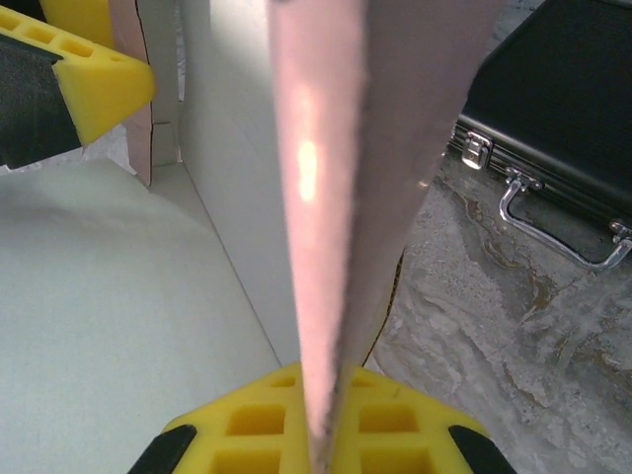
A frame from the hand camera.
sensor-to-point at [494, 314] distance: 12.8 in
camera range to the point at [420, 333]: 13.0 in
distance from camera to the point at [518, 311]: 12.6 in
